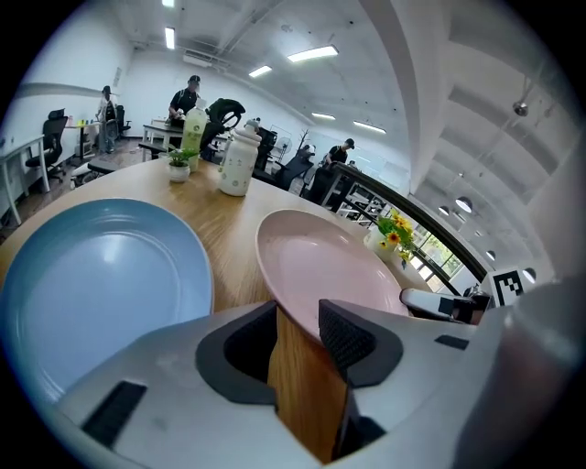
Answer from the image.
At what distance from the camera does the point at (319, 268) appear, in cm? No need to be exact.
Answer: Estimated at 19cm.
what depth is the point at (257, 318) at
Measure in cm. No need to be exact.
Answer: I'd say 8cm.
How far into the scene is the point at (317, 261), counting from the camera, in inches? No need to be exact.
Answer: About 8in from the camera.
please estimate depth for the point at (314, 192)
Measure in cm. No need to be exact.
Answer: Somewhere near 166cm.
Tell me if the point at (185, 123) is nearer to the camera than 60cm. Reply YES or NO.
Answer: YES
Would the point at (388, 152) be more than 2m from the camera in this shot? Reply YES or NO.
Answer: YES
